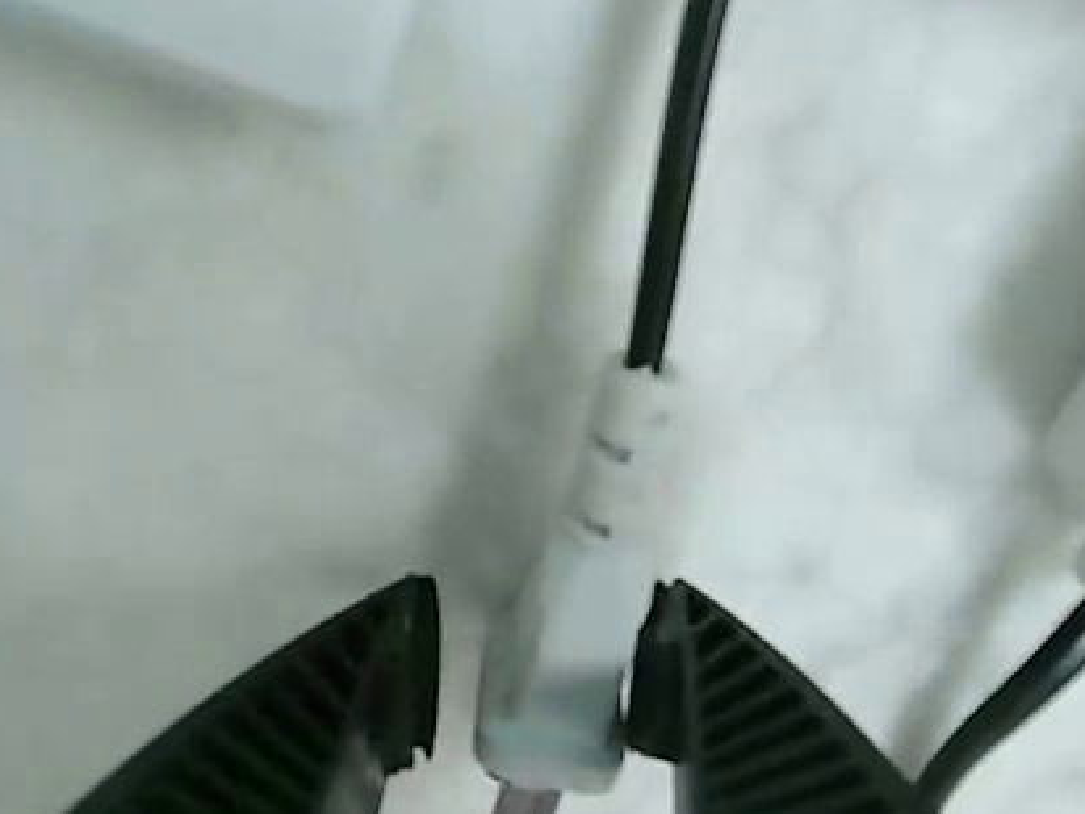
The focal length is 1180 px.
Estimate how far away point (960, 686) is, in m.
0.133
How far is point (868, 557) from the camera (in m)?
0.125
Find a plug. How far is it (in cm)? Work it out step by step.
Pixel: (560, 644)
Endpoints: (510, 606), (636, 631)
Span in pixels = sqrt((636 - 510)^2 + (631 - 606)^2) = 128 px
Real span ≈ 1.3 cm
Depth = focal length * real span / span in pixels = 1180 * 1.3 / 128 = 12.0 cm
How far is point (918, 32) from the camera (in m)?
0.100
